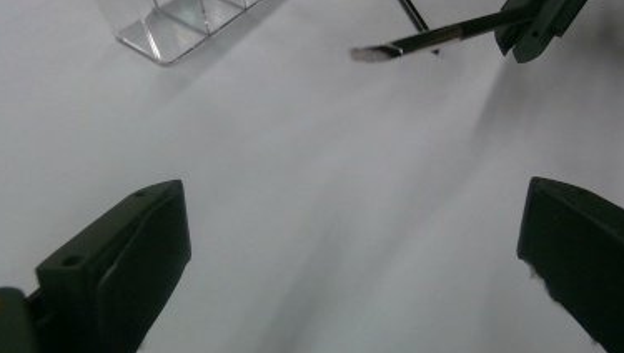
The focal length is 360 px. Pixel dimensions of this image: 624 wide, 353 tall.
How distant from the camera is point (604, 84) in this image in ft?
0.84

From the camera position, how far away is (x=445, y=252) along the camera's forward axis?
18.6 centimetres

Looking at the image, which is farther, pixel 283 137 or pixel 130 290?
pixel 283 137

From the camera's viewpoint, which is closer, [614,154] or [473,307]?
[473,307]

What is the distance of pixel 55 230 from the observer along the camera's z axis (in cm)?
18.6

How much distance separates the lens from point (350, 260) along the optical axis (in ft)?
0.60

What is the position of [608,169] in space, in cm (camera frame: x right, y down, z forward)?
(18.2, -0.5, 21.6)

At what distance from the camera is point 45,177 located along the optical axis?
20.3 cm

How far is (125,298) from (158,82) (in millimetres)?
211

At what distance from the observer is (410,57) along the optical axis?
26.7 centimetres

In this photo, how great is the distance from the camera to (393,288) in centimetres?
17.6

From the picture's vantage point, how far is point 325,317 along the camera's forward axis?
168 mm

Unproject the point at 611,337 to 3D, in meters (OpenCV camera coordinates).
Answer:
(0.056, 0.030, 0.066)

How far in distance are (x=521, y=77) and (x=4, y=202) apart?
1.098 feet

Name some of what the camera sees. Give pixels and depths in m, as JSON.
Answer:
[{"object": "brush", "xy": [430, 39], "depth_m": 0.128}]

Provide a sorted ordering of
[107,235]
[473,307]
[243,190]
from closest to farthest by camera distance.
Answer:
[107,235], [473,307], [243,190]

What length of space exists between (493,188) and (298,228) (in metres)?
0.12

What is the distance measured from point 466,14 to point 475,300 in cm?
23.8
